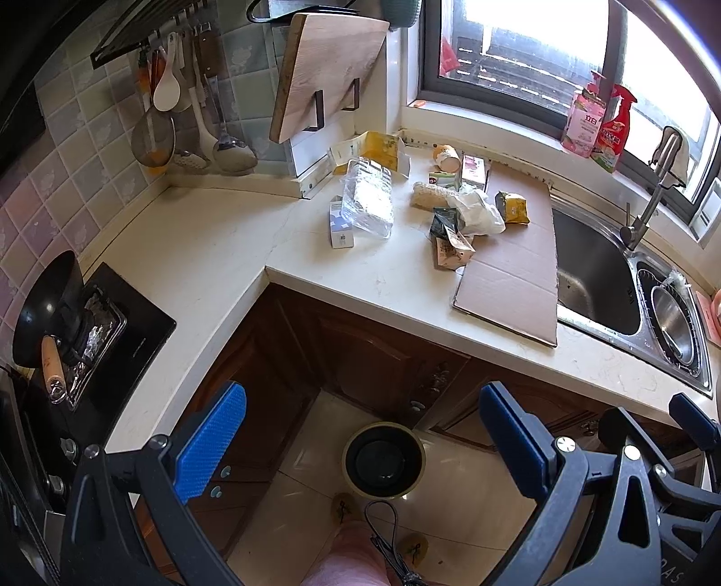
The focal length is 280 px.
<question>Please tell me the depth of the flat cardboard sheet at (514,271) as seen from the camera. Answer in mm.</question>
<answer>396 millimetres</answer>
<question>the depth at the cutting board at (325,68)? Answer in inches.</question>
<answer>12.8 inches</answer>
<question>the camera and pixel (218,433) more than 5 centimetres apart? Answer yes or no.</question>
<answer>yes</answer>
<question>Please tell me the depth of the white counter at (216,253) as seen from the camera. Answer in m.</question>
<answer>0.457 metres</answer>
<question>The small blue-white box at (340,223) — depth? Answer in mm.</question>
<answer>425 millimetres</answer>
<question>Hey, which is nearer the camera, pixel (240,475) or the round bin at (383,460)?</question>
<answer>pixel (240,475)</answer>
